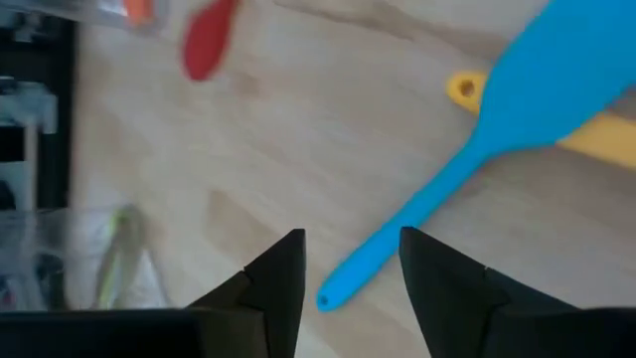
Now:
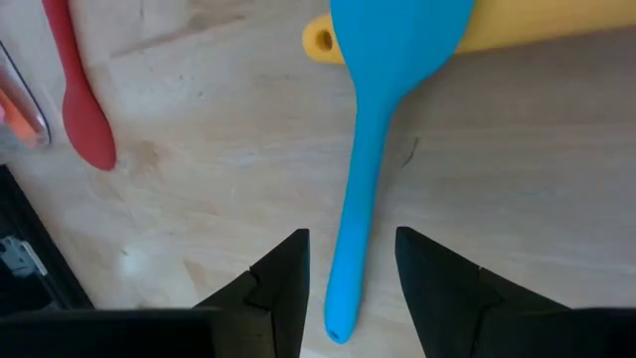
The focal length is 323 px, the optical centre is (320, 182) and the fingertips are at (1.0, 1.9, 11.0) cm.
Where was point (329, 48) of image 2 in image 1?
[467, 95]
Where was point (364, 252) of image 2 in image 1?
[396, 247]
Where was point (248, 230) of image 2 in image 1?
[300, 189]
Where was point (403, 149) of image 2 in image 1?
[473, 187]
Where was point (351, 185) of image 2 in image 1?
[420, 196]
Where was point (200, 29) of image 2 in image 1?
[369, 27]
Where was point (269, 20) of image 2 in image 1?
[430, 53]
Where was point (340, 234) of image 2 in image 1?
[384, 227]
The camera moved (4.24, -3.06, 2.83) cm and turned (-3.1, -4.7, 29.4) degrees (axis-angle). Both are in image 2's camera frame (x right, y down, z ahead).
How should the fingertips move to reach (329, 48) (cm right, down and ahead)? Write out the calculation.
Match in image 1: (467, 95)
Lens distortion: small
Corrected for the turn = (467, 95) rotated by (3.1, 4.7, -29.4) degrees = (432, 1)
Disparity in x = 432 - 329 = 103 px
Pixels from centre = 432 - 320 = 112 px
Depth = (focal length · move right - pixels from centre · move ahead) / disparity = (323 · 4.24 - 112 · 2.83) / 103 = (1369.52 - 316.96) / 103 = 1052.56 / 103 = 10.2 cm
Right of the camera = (x - centre x) · depth / focal length = (329 - 320) · 10.2 / 323 = 0.3 cm
Down from the camera = (y - centre y) · depth / focal length = (48 - 182) · 10.2 / 323 = -4.2 cm
From the fingertips = (right, down, depth) - fingertips = (0.3, -4.2, 10.2) - (1.0, 1.9, 11.0) = (-0.7, -6.1, -0.8) cm
Would the fingertips close on that exact spot? no
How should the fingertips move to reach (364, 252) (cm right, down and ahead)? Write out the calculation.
Match in image 1: (396, 247)
Lens distortion: small
Corrected for the turn = (396, 247) rotated by (3.1, 4.7, -29.4) degrees = (441, 178)
Disparity in x = 441 - 364 = 77 px
Pixels from centre = 441 - 320 = 121 px
Depth = (focal length · move right - pixels from centre · move ahead) / disparity = (323 · 4.24 - 121 · 2.83) / 77 = (1369.52 - 342.43) / 77 = 1027.09 / 77 = 13.3 cm
Right of the camera = (x - centre x) · depth / focal length = (364 - 320) · 13.3 / 323 = 1.8 cm
Down from the camera = (y - centre y) · depth / focal length = (252 - 182) · 13.3 / 323 = 2.9 cm
From the fingertips = (right, down, depth) - fingertips = (1.8, 2.9, 13.3) - (1.0, 1.9, 11.0) = (0.8, 1.0, 2.3) cm
Would the fingertips close on that exact spot? no
